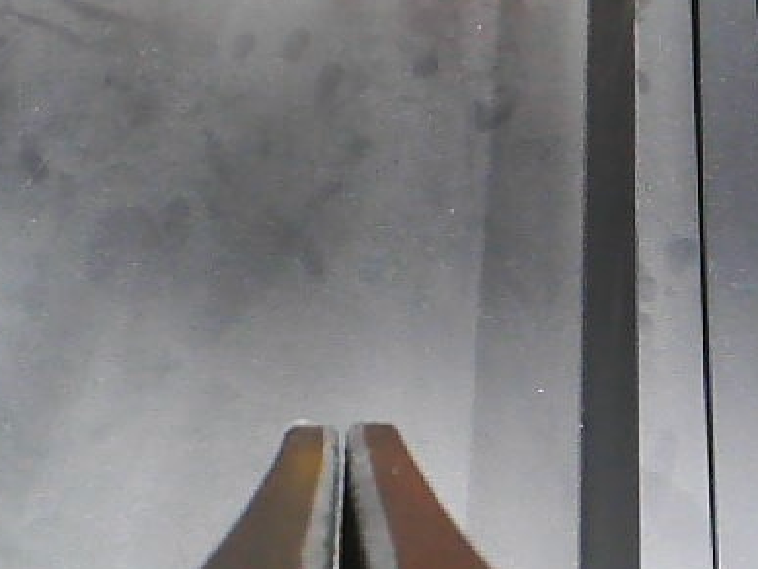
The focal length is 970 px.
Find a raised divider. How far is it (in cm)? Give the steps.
Position in the image: (667, 207)
Edge pixels: (637, 282), (700, 279)
Size in the image = √((700 - 637)² + (282 - 279)²) = 63 px
Real size ≈ 2.2 cm
Distance from the camera = focal length · real size / size in the image = 970 · 2.2 / 63 = 33.9 cm
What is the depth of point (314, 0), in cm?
48.5
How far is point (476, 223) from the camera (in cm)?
43.3
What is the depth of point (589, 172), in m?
0.44
